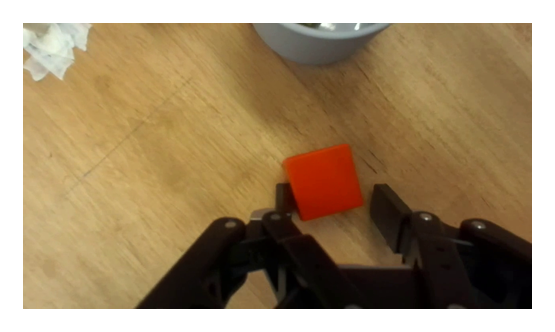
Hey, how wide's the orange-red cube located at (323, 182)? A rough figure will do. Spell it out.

three centimetres

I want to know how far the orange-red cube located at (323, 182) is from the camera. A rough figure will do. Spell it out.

fourteen centimetres

